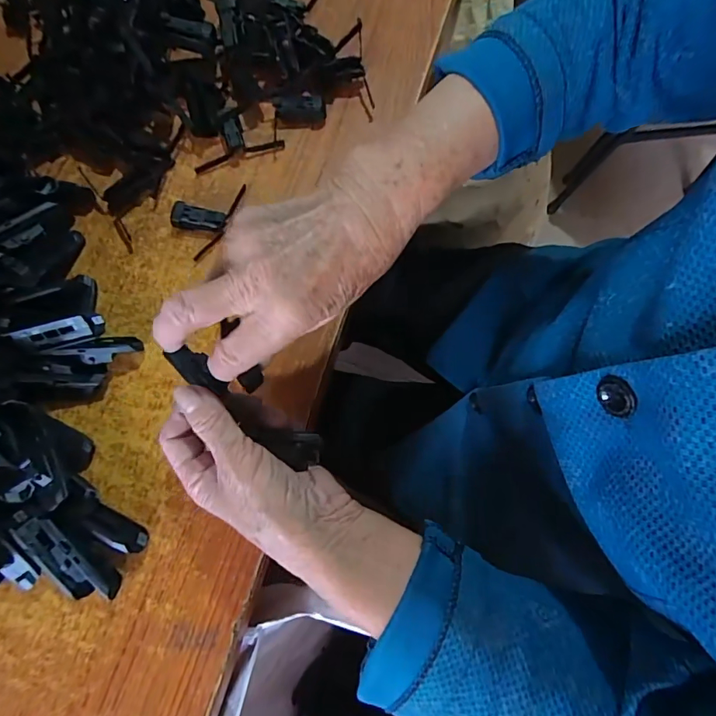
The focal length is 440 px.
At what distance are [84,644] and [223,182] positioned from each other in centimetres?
37.5

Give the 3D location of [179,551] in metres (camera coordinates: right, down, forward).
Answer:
(-0.128, 0.139, 0.319)

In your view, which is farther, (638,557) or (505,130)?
(505,130)

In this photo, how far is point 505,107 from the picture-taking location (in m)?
0.253

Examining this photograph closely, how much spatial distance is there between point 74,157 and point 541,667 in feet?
1.720

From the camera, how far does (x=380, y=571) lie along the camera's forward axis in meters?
0.244

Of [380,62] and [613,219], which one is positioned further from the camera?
[613,219]

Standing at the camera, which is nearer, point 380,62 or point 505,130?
point 505,130

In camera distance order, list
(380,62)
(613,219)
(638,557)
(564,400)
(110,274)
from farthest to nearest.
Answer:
(613,219) > (380,62) > (110,274) > (564,400) > (638,557)

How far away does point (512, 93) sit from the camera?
0.250 meters

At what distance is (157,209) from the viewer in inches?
15.56

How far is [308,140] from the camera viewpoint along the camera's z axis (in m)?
0.415

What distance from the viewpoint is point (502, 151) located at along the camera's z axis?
270 millimetres

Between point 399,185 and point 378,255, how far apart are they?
0.125ft

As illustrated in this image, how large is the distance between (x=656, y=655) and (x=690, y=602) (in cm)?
7.3

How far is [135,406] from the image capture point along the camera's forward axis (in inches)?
13.68

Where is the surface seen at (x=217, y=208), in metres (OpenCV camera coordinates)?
(-0.125, -0.133, 0.394)

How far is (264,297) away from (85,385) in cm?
19.9

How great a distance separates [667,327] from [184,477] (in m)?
0.273

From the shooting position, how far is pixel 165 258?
0.384 metres

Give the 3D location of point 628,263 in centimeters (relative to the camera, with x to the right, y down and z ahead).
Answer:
(16.5, -5.8, 26.8)

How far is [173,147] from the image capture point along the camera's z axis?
1.358ft

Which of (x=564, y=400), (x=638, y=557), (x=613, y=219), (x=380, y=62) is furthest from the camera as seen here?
(x=613, y=219)
